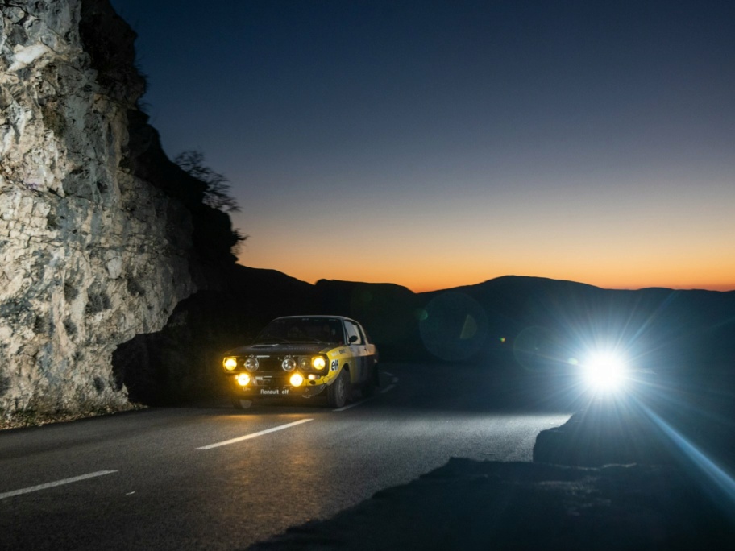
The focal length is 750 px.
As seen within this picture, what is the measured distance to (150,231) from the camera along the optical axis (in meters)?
16.3

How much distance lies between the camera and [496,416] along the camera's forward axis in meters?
11.4

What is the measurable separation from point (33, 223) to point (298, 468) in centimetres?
804

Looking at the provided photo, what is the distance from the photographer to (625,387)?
54.5 ft

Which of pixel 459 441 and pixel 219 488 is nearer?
pixel 219 488

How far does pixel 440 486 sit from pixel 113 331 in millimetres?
9964

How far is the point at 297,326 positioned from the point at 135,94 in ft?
22.6

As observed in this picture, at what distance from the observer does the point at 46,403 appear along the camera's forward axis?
482 inches

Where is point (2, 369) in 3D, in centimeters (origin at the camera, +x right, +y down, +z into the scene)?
(-574, 147, 1165)

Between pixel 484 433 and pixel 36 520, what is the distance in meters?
5.66

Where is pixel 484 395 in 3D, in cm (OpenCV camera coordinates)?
(249, 254, 1586)

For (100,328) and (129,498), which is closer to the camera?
(129,498)

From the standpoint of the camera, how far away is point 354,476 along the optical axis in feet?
21.8

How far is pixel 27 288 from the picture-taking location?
12.4 m

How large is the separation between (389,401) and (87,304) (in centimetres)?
599

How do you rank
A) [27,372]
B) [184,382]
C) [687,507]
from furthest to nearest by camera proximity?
[184,382], [27,372], [687,507]

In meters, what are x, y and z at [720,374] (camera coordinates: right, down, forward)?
(4.93, 1.38, 10.46)

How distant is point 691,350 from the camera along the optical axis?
37.7ft

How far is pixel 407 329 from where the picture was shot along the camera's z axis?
76601 mm

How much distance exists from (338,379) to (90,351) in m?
4.67

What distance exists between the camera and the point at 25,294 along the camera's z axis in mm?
12334

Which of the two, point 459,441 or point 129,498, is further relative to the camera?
point 459,441

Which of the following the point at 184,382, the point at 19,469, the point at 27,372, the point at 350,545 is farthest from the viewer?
the point at 184,382
